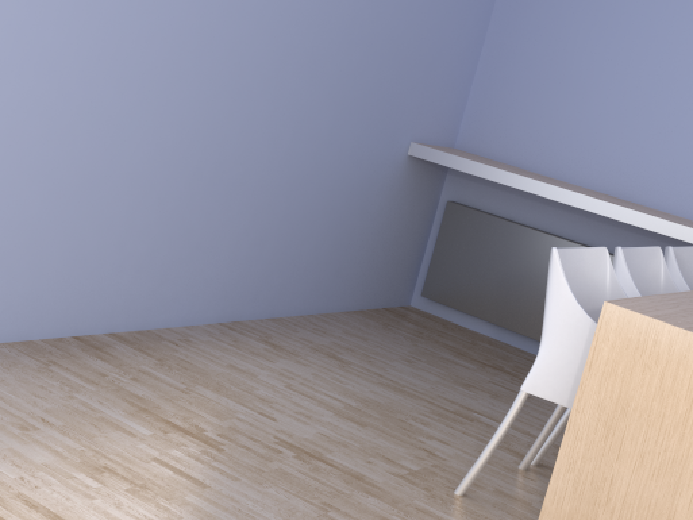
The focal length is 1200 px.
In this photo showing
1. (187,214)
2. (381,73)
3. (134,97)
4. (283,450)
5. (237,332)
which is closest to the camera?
(283,450)

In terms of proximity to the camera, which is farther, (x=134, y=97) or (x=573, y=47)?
(x=573, y=47)

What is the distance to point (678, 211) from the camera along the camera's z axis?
216 inches

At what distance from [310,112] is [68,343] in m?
1.46

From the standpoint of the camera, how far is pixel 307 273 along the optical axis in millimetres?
5255

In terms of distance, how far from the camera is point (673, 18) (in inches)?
215

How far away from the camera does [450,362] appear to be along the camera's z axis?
17.1 ft

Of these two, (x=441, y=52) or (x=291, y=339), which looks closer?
(x=291, y=339)

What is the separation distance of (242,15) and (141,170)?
69cm

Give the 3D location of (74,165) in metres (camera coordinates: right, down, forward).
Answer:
(-0.88, -0.31, 3.85)

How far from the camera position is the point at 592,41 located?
5672 mm

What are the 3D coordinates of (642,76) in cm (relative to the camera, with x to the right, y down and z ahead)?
(137, -85, 555)

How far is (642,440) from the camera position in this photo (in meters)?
3.19

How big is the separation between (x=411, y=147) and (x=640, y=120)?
1065 millimetres

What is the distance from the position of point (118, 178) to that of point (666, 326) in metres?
1.89

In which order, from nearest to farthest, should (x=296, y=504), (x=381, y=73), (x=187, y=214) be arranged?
1. (x=296, y=504)
2. (x=187, y=214)
3. (x=381, y=73)

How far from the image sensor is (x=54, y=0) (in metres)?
3.55

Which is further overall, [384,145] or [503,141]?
[503,141]

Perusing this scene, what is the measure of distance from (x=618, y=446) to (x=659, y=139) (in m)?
2.62

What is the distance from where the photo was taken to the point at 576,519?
3.29 m

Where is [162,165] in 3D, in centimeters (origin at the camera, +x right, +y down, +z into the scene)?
(-65, -33, 421)

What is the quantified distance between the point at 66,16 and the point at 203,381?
1274 mm

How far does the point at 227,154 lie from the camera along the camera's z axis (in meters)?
4.51
